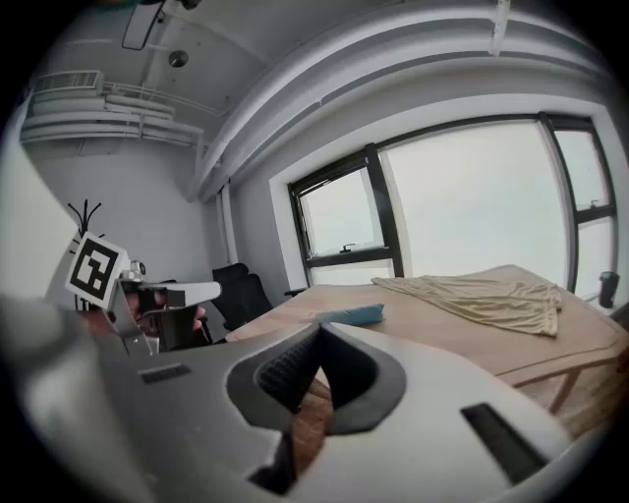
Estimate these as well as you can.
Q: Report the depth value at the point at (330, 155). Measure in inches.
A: 46.2 inches
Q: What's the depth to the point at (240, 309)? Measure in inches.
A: 44.5 inches
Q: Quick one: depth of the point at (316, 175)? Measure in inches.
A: 55.7 inches
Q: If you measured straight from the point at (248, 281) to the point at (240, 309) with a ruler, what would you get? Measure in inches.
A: 11.5 inches
